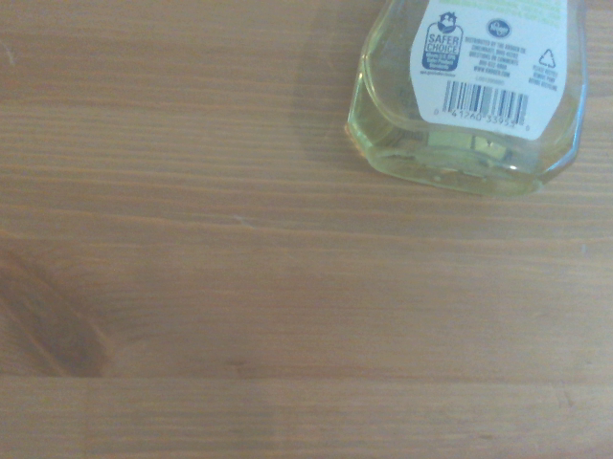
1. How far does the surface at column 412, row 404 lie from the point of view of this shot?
206 mm.
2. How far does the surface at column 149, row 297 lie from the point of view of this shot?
202 mm.
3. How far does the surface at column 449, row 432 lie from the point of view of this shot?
206 mm.
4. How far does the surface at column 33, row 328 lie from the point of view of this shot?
199 mm.
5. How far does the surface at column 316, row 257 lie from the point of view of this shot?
207 mm.
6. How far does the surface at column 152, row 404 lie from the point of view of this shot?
200 mm.
